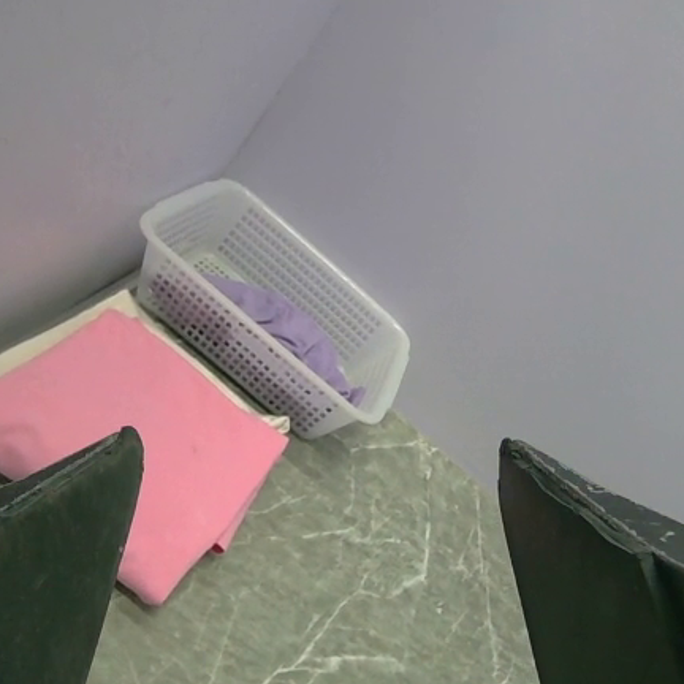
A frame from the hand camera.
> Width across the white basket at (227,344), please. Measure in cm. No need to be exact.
35
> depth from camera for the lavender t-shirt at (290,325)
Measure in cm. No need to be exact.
78
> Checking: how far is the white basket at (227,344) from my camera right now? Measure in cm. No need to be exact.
70
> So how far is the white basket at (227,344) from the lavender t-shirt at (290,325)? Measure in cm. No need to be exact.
11
